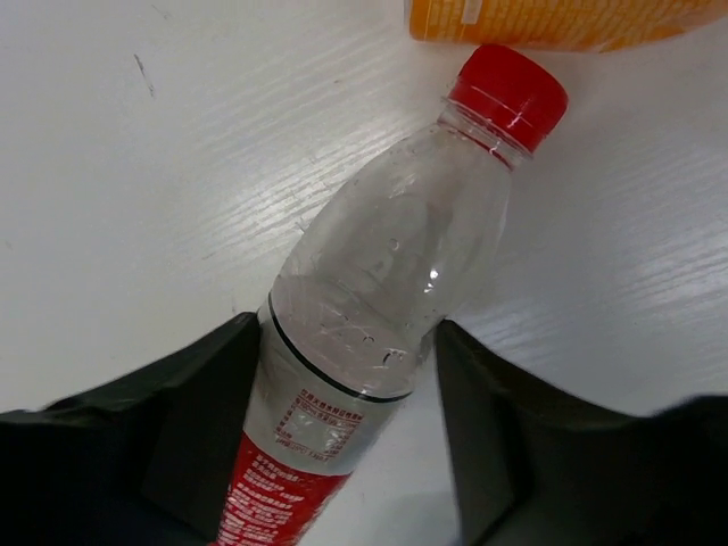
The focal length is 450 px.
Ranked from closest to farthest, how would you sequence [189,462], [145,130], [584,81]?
1. [189,462]
2. [584,81]
3. [145,130]

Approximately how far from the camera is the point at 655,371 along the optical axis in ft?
0.57

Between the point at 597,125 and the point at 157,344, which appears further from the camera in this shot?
the point at 157,344

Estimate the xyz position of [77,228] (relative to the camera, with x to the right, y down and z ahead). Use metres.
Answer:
(-0.128, -0.022, 0.199)

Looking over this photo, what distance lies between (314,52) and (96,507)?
0.15 metres

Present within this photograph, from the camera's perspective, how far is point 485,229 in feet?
0.49

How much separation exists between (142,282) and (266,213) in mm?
70

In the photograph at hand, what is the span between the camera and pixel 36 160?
192 mm

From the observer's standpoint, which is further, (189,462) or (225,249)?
(225,249)

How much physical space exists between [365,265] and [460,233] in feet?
0.11

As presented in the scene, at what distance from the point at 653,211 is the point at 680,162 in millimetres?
18

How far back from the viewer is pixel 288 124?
0.17 m

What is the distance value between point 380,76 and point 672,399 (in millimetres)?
169

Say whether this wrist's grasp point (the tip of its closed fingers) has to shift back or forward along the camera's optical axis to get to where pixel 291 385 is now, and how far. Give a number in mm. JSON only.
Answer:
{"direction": "back", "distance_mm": 19}

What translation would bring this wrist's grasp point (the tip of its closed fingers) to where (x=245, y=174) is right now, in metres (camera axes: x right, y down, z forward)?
(-0.042, -0.058, 0.029)

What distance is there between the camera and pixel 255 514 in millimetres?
145

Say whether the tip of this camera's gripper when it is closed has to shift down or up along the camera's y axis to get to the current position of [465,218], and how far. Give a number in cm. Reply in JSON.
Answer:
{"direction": "up", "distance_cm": 3.5}

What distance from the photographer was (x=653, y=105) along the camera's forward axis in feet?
0.49

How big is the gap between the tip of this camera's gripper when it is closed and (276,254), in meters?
0.05

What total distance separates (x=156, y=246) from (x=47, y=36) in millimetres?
91

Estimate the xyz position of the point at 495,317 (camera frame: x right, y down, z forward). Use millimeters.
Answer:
(52, 16, 178)

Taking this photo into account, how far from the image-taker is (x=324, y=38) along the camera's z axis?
0.16 metres

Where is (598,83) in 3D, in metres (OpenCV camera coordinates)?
(0.079, -0.065, 0.149)

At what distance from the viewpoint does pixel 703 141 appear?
0.15 metres

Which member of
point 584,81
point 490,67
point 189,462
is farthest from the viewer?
point 584,81

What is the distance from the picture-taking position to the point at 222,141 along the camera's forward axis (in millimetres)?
176

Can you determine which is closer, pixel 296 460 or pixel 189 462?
pixel 189 462
